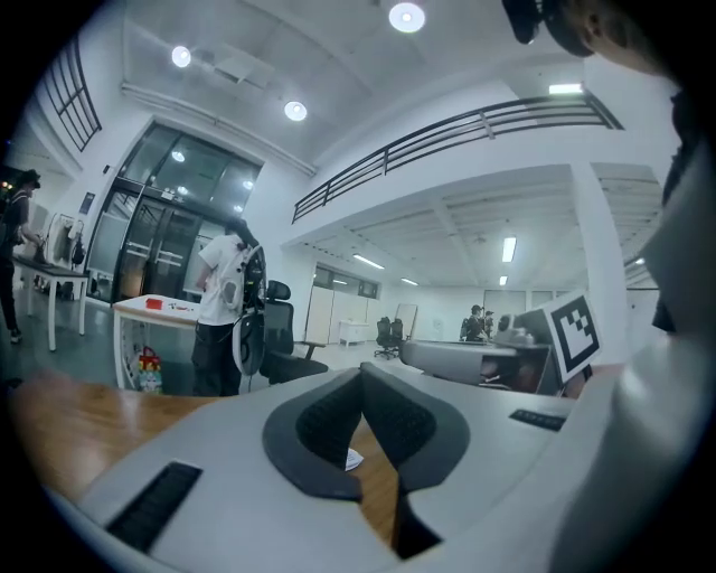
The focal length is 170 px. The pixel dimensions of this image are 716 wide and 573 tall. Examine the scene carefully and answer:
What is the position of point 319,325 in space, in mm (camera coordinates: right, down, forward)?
(-1118, 1114, 4602)

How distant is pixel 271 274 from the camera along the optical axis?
3717 mm

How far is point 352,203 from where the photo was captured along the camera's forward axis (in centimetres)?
232.6

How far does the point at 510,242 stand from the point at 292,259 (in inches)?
172.50

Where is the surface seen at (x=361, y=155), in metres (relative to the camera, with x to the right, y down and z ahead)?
(0.052, -2.449, 2.691)

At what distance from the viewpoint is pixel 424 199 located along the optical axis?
65.81 inches

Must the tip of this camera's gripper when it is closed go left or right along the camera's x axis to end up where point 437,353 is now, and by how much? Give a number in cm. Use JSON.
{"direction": "right", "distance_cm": 5.9}

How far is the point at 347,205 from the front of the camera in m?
2.410

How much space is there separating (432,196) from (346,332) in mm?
4290

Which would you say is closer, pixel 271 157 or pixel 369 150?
pixel 369 150

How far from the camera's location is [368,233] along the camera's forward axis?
3157 millimetres

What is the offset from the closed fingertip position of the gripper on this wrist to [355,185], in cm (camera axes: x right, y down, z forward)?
(-7.1, -166.6, 235.6)

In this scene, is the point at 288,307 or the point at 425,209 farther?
the point at 425,209

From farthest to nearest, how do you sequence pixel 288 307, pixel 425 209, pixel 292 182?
1. pixel 292 182
2. pixel 425 209
3. pixel 288 307

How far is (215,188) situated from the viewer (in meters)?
2.804

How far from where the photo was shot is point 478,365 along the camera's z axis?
109mm

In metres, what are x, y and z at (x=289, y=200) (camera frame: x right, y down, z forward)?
(-1.810, -2.199, 3.914)

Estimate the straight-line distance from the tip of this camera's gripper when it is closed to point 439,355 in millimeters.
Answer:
62

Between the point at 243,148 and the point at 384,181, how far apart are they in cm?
370.9

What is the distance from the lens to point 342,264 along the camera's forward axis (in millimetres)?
5255

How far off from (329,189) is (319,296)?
2.779 metres

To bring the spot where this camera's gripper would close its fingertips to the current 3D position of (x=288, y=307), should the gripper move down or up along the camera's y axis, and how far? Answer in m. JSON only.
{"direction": "down", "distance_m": 0.163}

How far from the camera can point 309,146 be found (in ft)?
11.315

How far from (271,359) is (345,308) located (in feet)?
13.812

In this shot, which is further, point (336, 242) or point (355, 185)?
point (336, 242)

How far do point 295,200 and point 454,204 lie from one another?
3.830 metres

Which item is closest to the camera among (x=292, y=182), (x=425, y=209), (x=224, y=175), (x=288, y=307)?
(x=288, y=307)
